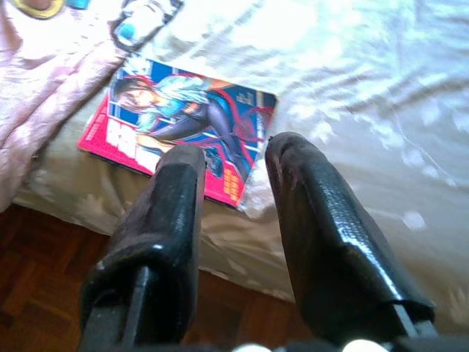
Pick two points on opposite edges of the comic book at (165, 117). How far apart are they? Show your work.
Real size ≈ 20.7 cm
Opposite edges: (106, 96), (258, 152)
Size in pixels = √((258 − 106)² + (152 − 96)²) = 162 px
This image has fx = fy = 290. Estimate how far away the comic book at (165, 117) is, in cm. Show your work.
Depth = focal length × real size ÷ size in pixels = 290 × 20.7 ÷ 162 = 37.1 cm
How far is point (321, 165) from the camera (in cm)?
7.1
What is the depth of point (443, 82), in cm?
38.6
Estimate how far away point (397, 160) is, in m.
0.350
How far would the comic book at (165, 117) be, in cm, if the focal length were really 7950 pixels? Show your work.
Depth = focal length × real size ÷ size in pixels = 7950 × 20.7 ÷ 162 = 1015.8 cm
